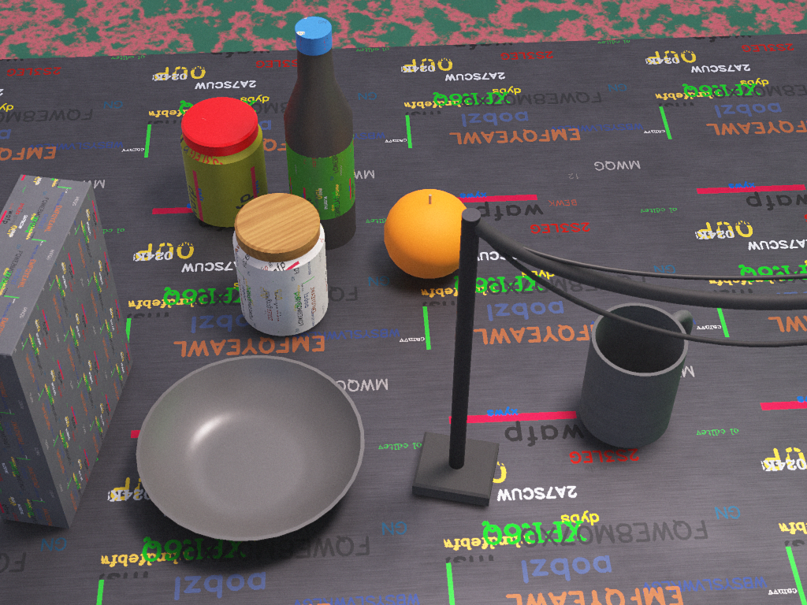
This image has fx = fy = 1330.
- Order the box at pixel (55, 348) and the spot at (427, 335) by distance to the camera: which is closest?
= box at pixel (55, 348)
- Order the spot at (358, 20) and the jar at pixel (280, 264) by distance to the camera: which is closest?
= jar at pixel (280, 264)
- Order the spot at (13, 419) and the spot at (500, 97) by distance to the camera: which is closest?
= spot at (13, 419)
- Order the spot at (319, 202) and the spot at (674, 373) by distance to the camera: which is closest?
= spot at (674, 373)
- What's the distance from my viewpoint to the mug at pixel (628, 395) in cm? Roughly is fine. Number only.
= 104
- What distance is the spot at (719, 588) from the camera at in cm? Roughly is fine. Number only.
= 101
- Give me the direct distance from the box at pixel (55, 348) to the jar at pixel (280, 264). I need it in cm. Roughly is fine. Number only.
= 22
